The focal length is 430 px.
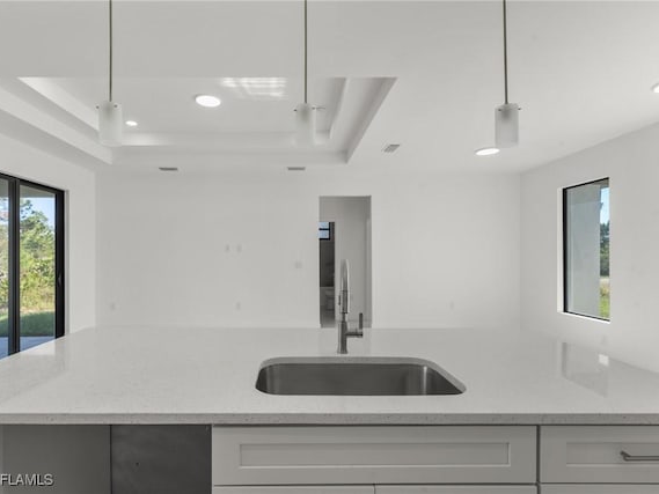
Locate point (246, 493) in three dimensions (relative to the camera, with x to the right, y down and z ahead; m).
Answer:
(-0.19, 0.57, 0.99)

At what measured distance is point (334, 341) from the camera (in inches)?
68.9

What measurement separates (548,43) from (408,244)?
395 centimetres

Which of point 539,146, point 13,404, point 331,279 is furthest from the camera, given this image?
point 331,279

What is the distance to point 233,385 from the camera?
1.17m

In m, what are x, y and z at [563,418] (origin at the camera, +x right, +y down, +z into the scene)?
(0.53, 0.39, 0.95)

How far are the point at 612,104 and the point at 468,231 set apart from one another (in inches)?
120

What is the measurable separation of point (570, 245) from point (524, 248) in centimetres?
95

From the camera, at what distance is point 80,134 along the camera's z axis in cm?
438

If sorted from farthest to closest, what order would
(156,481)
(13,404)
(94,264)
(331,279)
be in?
1. (331,279)
2. (94,264)
3. (156,481)
4. (13,404)

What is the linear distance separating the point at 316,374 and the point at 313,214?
451cm

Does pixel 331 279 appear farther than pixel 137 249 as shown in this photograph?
Yes

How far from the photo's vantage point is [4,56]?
2.27 m

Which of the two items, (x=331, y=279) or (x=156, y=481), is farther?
(x=331, y=279)

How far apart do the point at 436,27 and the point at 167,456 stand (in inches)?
81.8

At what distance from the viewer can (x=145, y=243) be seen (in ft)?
19.4

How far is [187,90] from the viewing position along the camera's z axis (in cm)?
344

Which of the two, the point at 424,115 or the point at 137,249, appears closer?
the point at 424,115

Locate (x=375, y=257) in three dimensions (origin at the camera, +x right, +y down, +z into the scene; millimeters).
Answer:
(647, 145, 5879)

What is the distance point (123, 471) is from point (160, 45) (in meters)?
1.86

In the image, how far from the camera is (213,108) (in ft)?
12.7

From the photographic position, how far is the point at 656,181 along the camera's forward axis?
11.3 feet

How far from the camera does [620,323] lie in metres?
3.86
